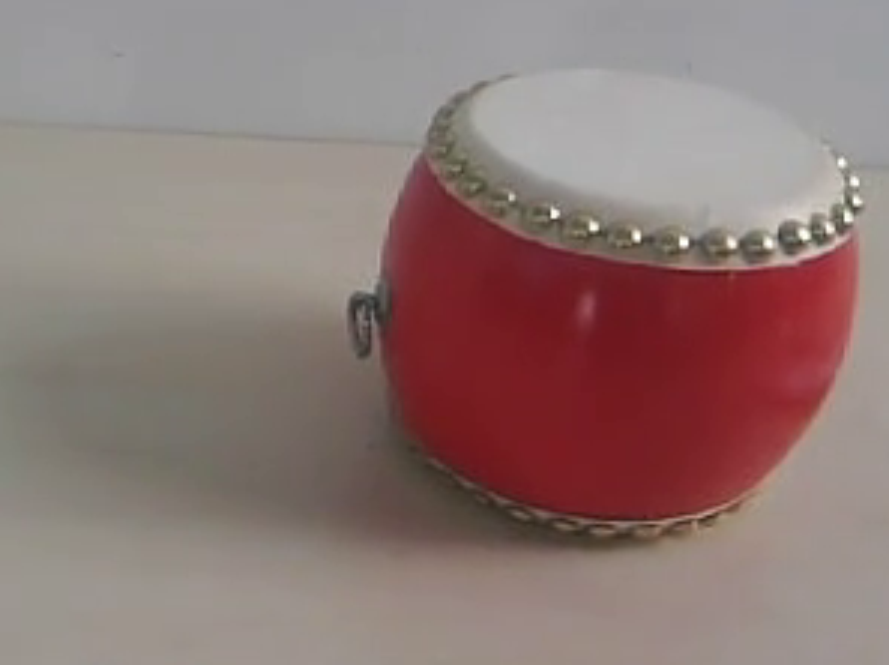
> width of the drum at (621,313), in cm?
13.4 cm
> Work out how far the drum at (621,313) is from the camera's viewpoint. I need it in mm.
384 mm
